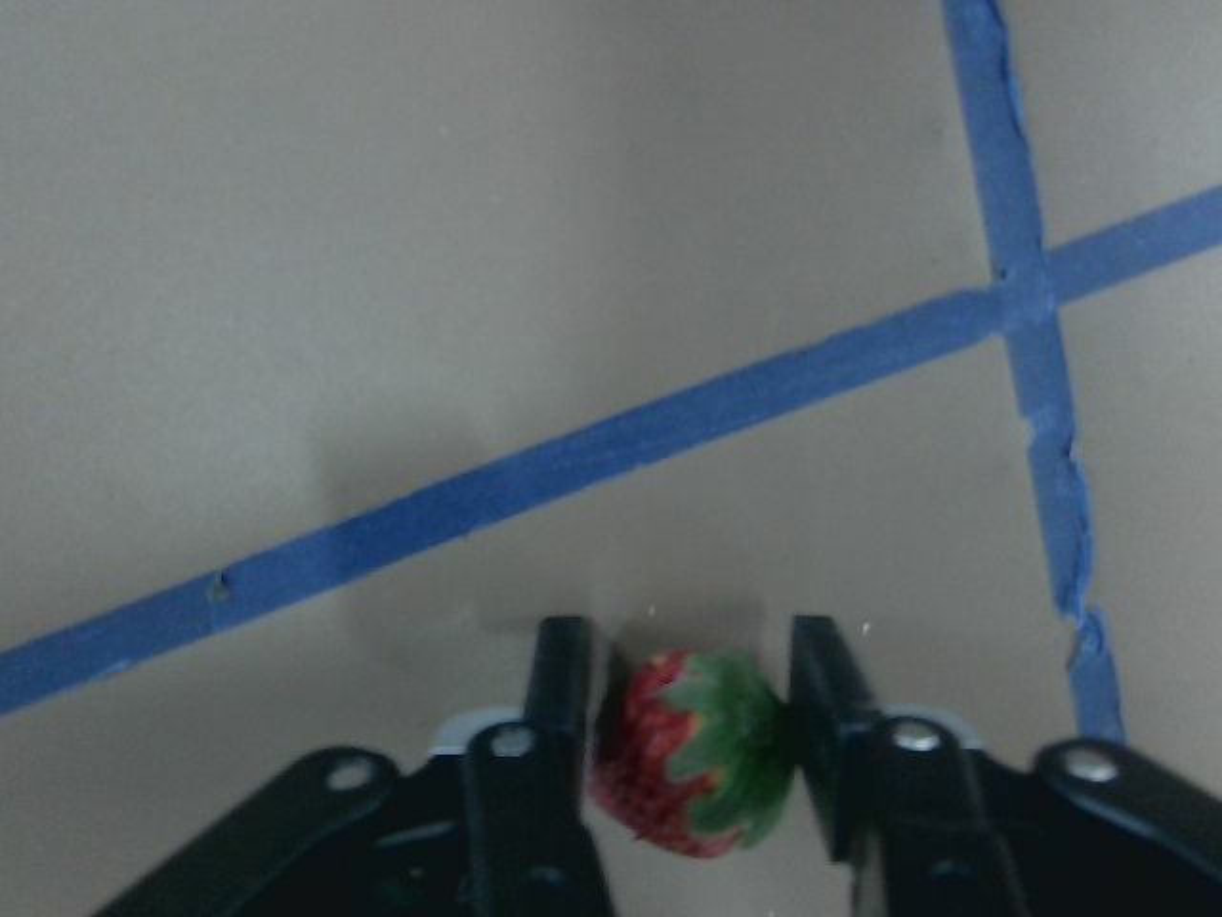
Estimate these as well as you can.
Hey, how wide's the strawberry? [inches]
1.2 inches

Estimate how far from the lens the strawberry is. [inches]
5.3 inches

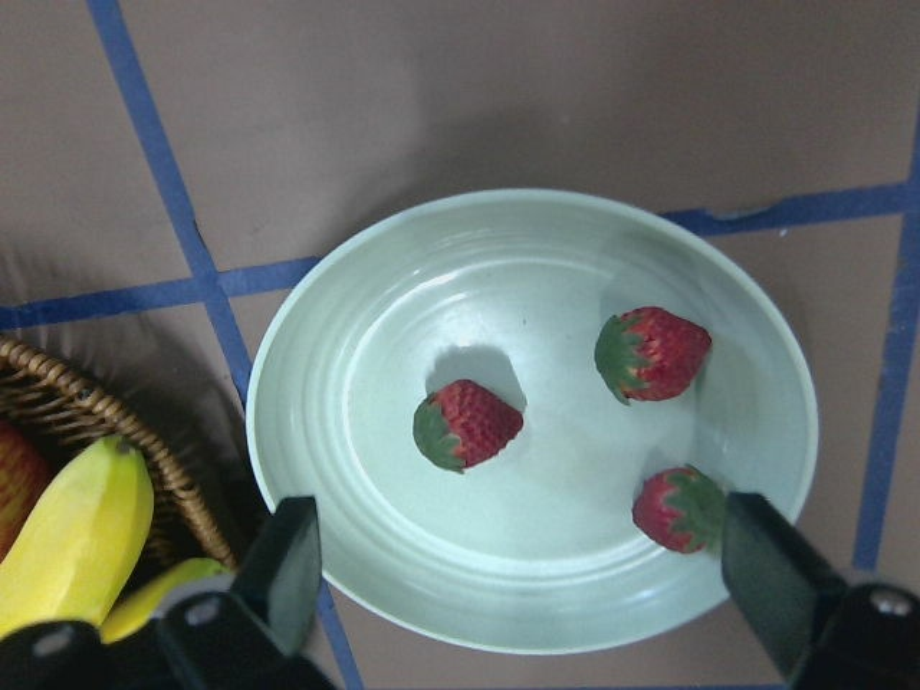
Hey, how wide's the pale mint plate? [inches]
7.5 inches

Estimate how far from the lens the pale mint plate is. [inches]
11.0 inches

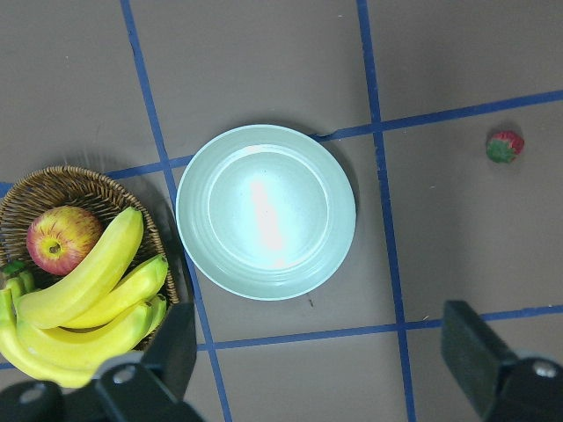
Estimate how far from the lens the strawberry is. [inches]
15.7 inches

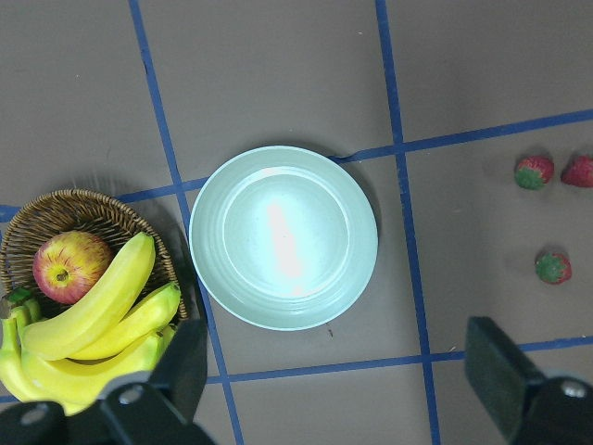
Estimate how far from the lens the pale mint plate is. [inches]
18.1 inches

